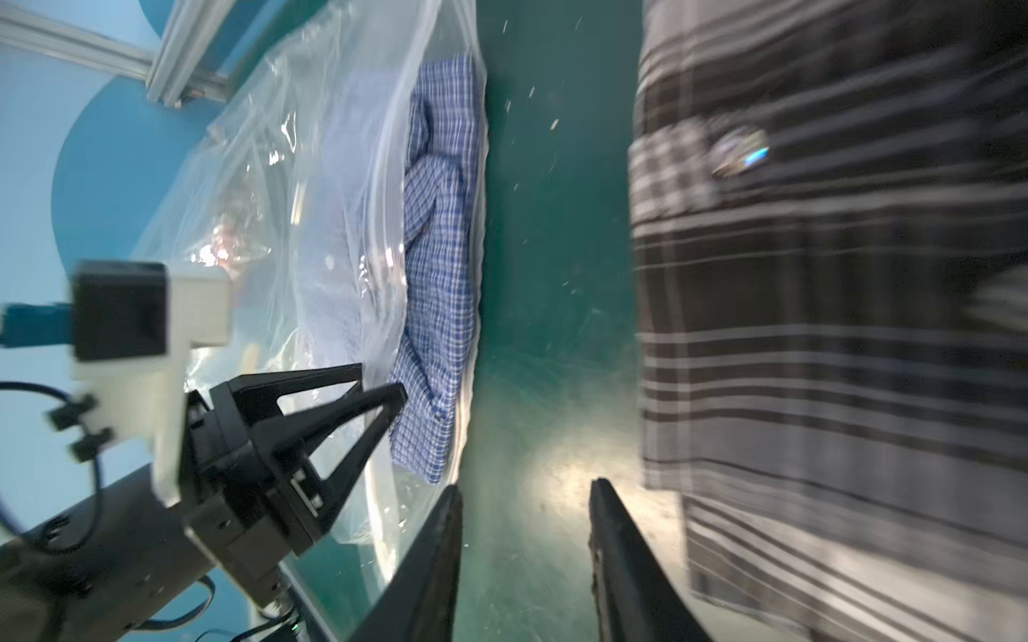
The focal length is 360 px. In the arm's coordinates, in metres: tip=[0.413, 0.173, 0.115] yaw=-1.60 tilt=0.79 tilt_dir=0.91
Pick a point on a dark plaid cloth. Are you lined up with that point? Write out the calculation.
Dark plaid cloth: at (837, 397)
Going straight down, the gripper lands at: (657, 421)
Offset right in the picture: about 0.062 m
Offset up in the picture: about 0.029 m
Picture right, in the arm's axes = (cos(yaw), sin(yaw)) = (cos(-1.60), sin(-1.60)) = (-0.029, -1.000)
Picture up, in the arm's axes = (-sin(yaw), cos(yaw)) = (1.000, -0.029)
Move = offset right * picture right + offset up * picture up = 0.062 * (-0.029, -1.000) + 0.029 * (1.000, -0.029) = (0.027, -0.063) m
Target = tip + move = (0.413, 0.173) + (0.027, -0.063) = (0.440, 0.110) m
Length of the move = sqrt(0.027^2 + (-0.063)^2) = 0.069 m
Lined up (within 0.02 m)? 0.069 >= 0.02, so no
